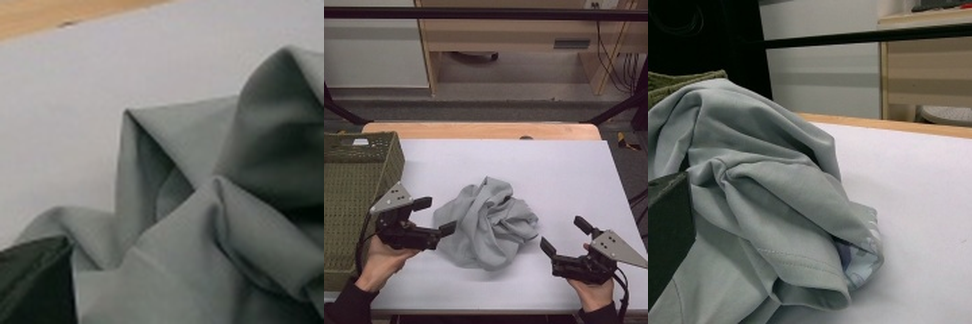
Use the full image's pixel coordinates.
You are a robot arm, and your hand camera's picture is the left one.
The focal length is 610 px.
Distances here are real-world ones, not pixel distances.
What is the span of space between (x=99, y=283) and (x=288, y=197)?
0.312 feet

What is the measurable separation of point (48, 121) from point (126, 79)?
0.242 ft

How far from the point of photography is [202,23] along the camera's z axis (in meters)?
0.528

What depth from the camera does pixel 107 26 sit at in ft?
1.665

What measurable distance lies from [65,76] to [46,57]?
0.088ft

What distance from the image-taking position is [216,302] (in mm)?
246

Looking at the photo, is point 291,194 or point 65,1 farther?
point 65,1

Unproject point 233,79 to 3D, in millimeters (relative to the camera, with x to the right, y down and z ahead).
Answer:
(55, -62, 465)

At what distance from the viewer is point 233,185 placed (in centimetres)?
25.0

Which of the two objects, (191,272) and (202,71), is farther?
(202,71)

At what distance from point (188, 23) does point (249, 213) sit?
1.038 ft

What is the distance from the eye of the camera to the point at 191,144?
27.4 cm

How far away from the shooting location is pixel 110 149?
38.7 centimetres

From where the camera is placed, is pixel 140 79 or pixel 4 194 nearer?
pixel 4 194

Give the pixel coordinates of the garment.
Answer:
(306, 314)

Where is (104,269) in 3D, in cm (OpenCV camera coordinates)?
(-2.6, 5.1, 29.0)

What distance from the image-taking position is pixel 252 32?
52.7 centimetres

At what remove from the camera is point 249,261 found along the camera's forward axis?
0.791ft
